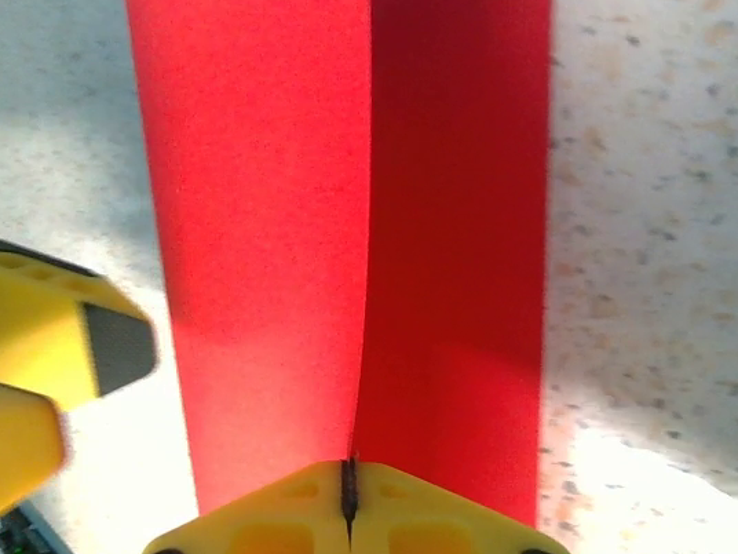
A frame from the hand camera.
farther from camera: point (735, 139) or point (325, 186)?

point (325, 186)

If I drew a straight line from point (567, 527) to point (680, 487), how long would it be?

0.026 meters

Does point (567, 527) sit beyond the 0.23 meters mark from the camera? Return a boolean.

false

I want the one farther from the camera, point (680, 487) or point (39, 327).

point (39, 327)

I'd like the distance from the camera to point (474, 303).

0.116 meters

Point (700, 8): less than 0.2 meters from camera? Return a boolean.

true

